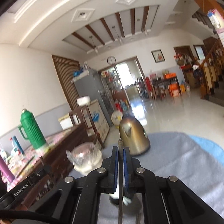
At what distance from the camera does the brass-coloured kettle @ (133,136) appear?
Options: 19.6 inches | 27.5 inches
19.6 inches
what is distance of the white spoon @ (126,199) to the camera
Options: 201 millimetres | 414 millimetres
201 millimetres
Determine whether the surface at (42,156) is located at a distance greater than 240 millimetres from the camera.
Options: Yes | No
Yes
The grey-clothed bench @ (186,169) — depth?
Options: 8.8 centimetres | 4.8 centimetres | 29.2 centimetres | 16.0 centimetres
29.2 centimetres
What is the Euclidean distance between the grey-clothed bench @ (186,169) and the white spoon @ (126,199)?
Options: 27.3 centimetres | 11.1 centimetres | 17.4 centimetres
27.3 centimetres
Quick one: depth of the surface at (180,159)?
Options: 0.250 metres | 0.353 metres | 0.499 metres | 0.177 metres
0.353 metres
